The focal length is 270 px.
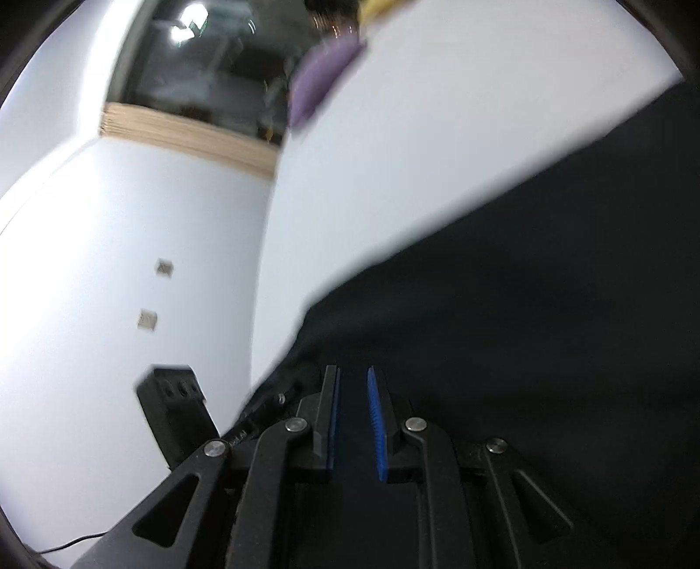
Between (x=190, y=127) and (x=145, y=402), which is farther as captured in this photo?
(x=190, y=127)

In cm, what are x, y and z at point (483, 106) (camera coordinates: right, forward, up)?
(9.6, 13.5, 14.0)

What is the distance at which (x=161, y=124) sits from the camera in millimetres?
1494

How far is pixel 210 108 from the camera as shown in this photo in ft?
7.207

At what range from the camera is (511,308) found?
4.61 inches

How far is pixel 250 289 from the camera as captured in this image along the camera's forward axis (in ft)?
4.860

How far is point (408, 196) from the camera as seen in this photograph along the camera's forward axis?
19.0 cm

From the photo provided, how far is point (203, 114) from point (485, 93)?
338.4 cm

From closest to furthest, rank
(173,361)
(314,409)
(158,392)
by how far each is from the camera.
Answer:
1. (314,409)
2. (158,392)
3. (173,361)

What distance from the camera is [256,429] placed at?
0.190 metres

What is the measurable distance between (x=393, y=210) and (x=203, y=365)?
46.84 inches

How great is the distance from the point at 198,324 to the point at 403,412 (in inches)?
52.43

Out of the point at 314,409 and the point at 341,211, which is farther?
the point at 341,211

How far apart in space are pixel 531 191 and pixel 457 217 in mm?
49

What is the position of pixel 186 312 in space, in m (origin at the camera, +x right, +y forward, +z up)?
(-0.810, 1.173, -0.046)

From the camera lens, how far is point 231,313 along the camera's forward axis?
4.357ft

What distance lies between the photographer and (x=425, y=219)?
16.8cm
